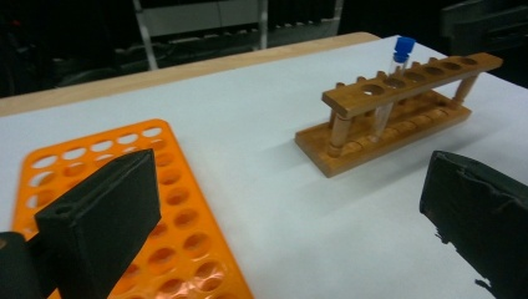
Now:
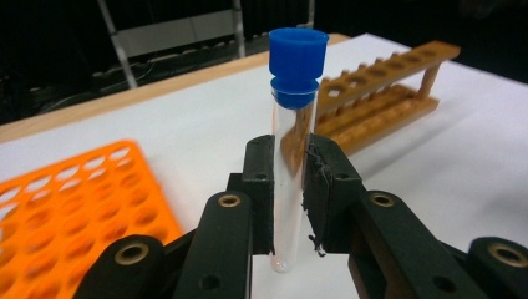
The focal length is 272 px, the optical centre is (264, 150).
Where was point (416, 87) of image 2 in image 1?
[450, 95]
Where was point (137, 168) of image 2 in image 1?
[170, 149]
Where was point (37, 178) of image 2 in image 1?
[73, 148]
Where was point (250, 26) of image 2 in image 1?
[274, 16]
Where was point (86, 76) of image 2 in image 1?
[109, 52]
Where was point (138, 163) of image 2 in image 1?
[171, 144]
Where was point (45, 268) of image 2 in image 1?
hidden
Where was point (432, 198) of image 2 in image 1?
hidden
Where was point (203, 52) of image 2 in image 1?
[225, 39]
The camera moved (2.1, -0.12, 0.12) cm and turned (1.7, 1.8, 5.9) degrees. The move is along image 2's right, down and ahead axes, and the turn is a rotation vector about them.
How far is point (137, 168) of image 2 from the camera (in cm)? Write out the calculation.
Same point in image 1: (170, 149)
Lens distortion: small
Corrected for the turn = (170, 149) rotated by (-1.7, -1.8, -5.9) degrees = (161, 167)
Parallax in x = 161 - 137 = 24 px
Pixels from centre = 161 - 264 = -103 px
Depth = (focal length * move right - pixels from centre * move ahead) / parallax = (272 * 2.1 - (-103) * 0.12) / 24 = (571.2 - (-12.36)) / 24 = 583.56 / 24 = 24.3 cm
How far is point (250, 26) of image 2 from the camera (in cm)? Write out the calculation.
Same point in image 1: (274, 16)
Lens distortion: small
Corrected for the turn = (274, 16) rotated by (-1.7, -1.8, -5.9) degrees = (252, 26)
Parallax in x = 252 - 250 = 2 px, too small to triangulate
Estimated depth ≈ 232.9 cm
